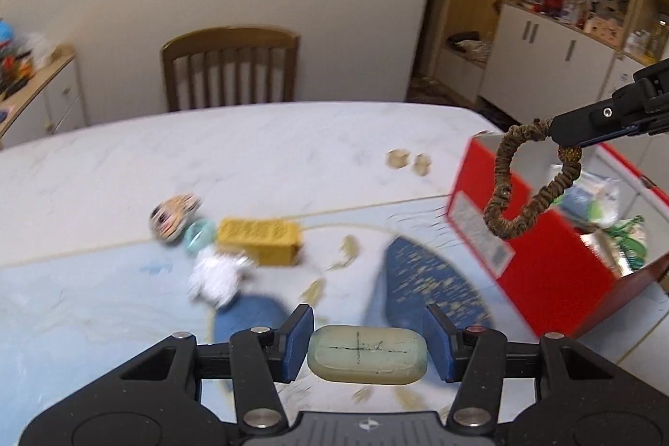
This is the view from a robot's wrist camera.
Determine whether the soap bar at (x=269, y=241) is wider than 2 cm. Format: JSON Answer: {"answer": true}
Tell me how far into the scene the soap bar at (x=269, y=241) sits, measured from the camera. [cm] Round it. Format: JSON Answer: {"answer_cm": 31}
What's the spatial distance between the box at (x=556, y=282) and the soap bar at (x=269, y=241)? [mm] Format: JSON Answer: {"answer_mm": 254}
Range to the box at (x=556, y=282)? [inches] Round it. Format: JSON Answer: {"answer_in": 11}
